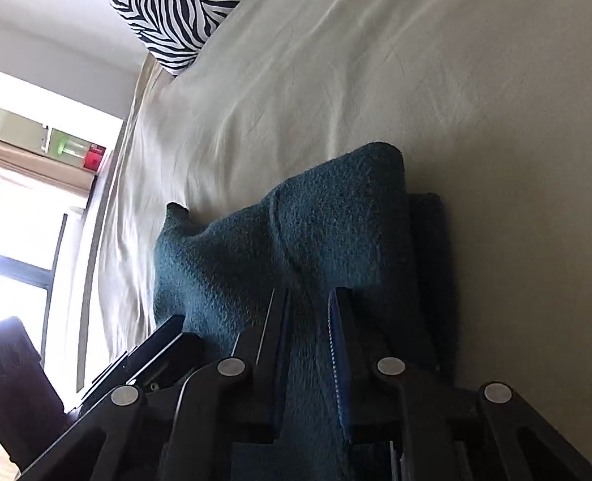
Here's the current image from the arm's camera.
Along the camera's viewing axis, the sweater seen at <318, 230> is 14 cm out.
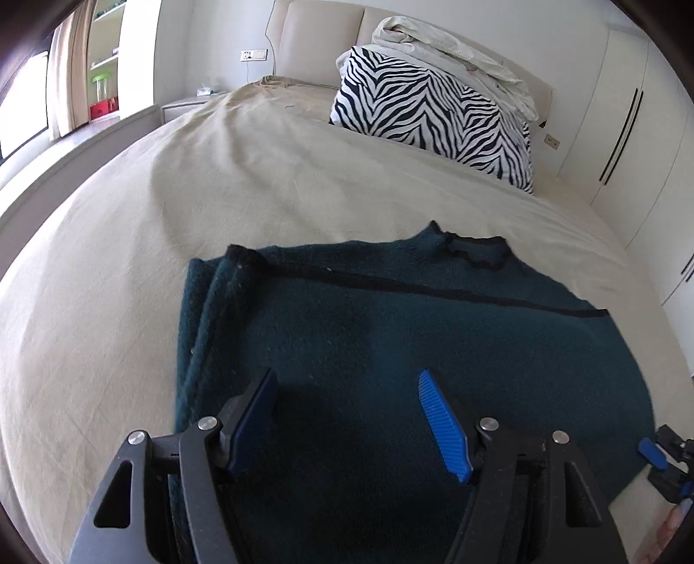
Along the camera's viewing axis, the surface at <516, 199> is 44 cm out.
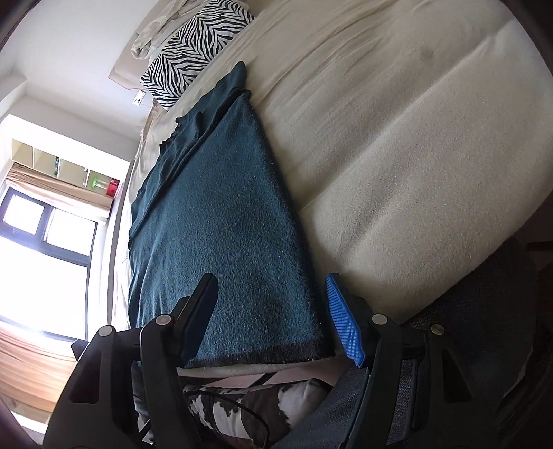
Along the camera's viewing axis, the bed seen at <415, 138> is 10 cm out.
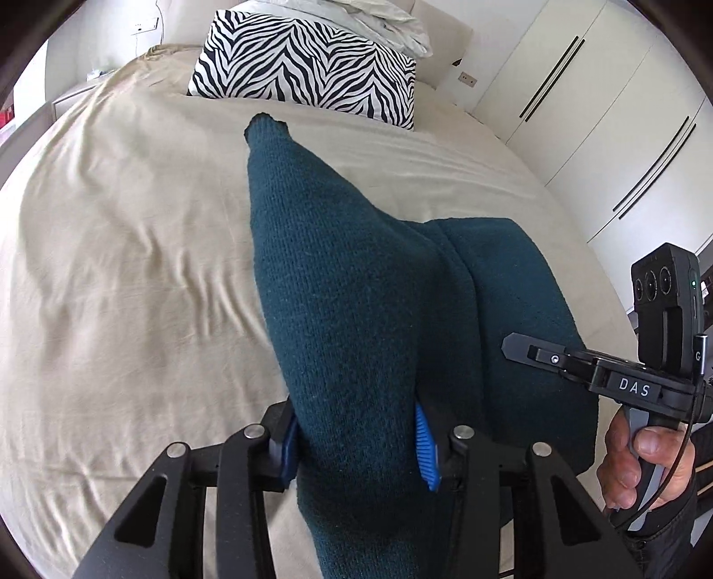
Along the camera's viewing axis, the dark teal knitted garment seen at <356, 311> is 10 cm out.
